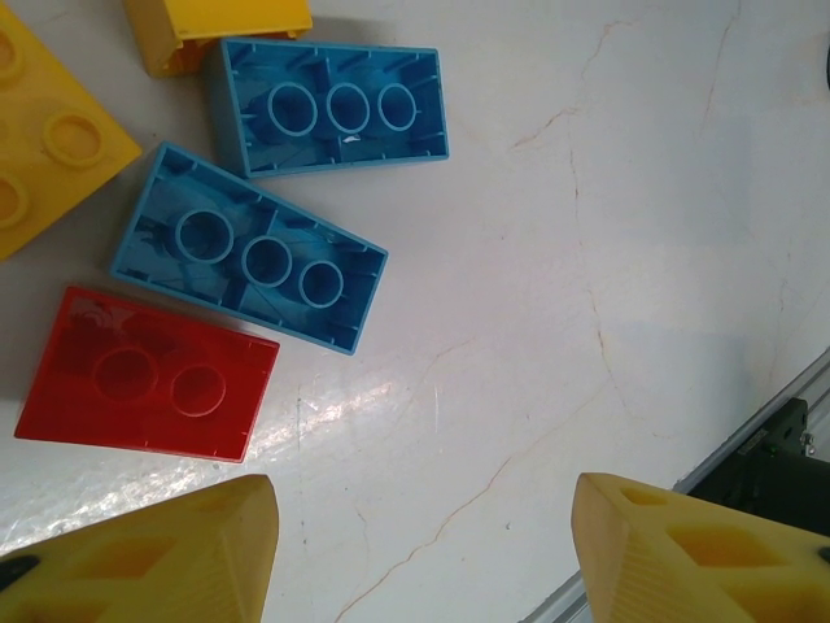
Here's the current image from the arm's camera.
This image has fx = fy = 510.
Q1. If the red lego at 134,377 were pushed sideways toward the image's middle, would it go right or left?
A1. right

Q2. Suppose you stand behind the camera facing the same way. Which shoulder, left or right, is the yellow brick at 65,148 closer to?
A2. left

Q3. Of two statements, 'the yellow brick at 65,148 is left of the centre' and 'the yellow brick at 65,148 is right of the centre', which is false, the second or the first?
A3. the second

